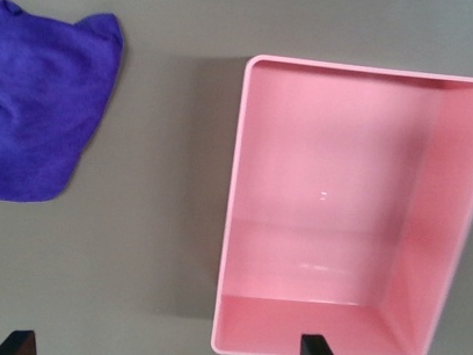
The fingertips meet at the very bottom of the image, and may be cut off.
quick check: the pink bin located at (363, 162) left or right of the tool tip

Right.

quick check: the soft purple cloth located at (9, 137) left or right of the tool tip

Left.

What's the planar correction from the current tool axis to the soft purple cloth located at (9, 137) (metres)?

Go 0.200 m to the left and 0.067 m up.

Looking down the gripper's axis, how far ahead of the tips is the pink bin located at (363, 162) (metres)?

0.367 m in the pointing direction.

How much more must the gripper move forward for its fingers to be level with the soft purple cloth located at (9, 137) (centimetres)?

34.5 cm in the pointing direction.

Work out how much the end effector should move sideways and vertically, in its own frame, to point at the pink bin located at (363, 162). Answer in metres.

The in-plane displacement from the gripper axis to the pink bin located at (363, 162) amounts to 0.203 m to the right and 0.037 m up.

